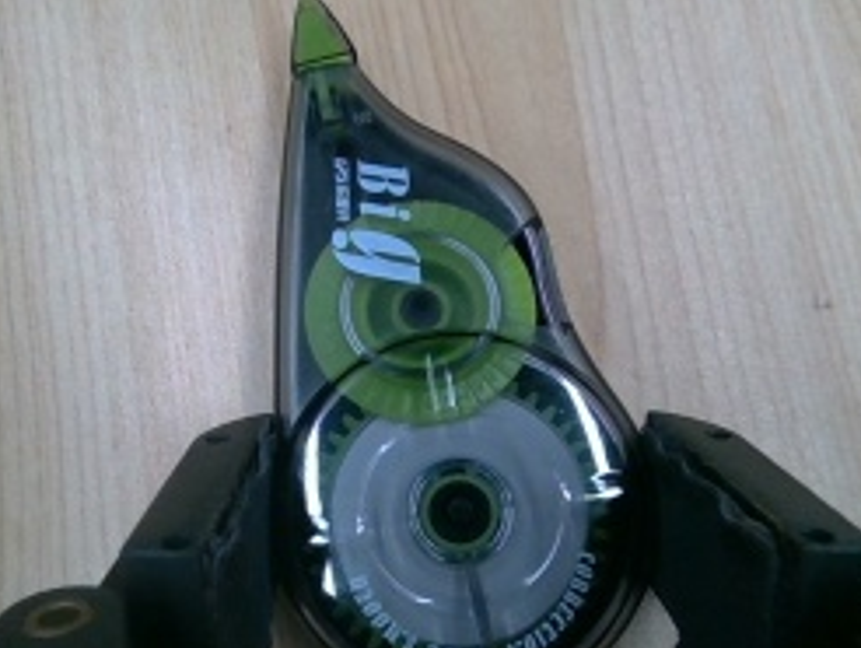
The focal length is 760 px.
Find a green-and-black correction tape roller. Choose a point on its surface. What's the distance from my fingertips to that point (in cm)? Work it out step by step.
Where the fingertips would meet: at (454, 461), depth ≈ 11.2 cm
Green-and-black correction tape roller: at (463, 565), depth ≈ 8.3 cm
Ahead = object depth − fingertip depth = 8.3 − 11.2 = -2.9 cm
Right of the fingertips ≈ -0.1 cm
Down from the fingertips ≈ 1.0 cm
Straight-line distance = √(ahead² + right² + down²) = √((-2.9)² + (-0.1)² + 1.0²) = 3.1 cm
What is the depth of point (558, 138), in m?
0.12
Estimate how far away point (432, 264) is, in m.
0.09
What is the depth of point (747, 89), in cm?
12.1
